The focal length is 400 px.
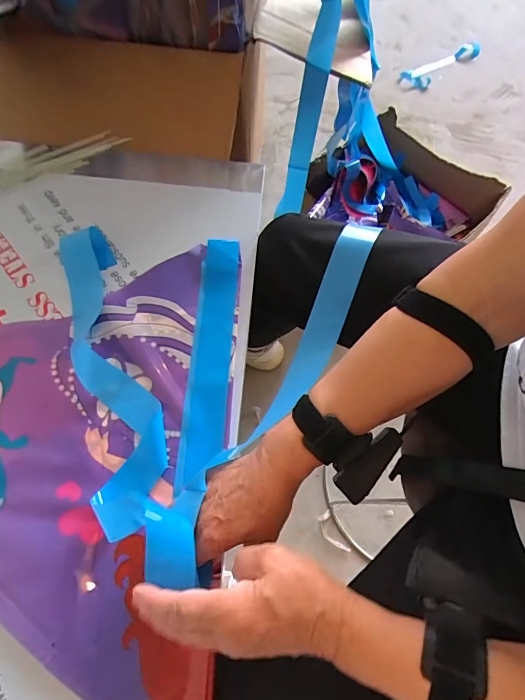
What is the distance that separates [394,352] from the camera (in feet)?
0.995

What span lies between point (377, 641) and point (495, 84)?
1.566 m

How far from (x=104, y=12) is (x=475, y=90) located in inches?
46.31

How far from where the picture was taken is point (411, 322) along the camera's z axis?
1.002 ft

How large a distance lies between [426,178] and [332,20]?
57.4cm

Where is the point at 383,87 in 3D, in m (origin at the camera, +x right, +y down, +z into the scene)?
(0.366, -0.793, 1.199)

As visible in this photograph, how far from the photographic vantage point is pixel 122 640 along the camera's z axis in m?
0.354

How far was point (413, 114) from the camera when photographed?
1195mm

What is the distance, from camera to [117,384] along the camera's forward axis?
17.02 inches

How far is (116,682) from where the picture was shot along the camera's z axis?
342 mm

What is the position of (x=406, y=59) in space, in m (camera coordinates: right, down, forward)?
(0.469, -0.947, 1.293)

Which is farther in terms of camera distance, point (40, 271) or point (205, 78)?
point (205, 78)

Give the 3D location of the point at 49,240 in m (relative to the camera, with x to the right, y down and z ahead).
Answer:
(-0.265, -0.137, 0.493)

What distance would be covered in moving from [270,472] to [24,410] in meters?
0.272

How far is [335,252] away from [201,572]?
1.127 ft

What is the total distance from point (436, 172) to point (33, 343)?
1.010 m

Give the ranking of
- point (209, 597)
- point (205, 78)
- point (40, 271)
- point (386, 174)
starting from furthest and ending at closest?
point (386, 174)
point (205, 78)
point (40, 271)
point (209, 597)

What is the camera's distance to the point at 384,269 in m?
0.431

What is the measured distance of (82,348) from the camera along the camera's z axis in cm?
44.2

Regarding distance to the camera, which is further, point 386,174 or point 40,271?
point 386,174

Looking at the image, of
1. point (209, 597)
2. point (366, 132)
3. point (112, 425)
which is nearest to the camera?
point (209, 597)

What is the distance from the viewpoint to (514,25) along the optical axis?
4.391 feet

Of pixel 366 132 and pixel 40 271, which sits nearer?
pixel 40 271
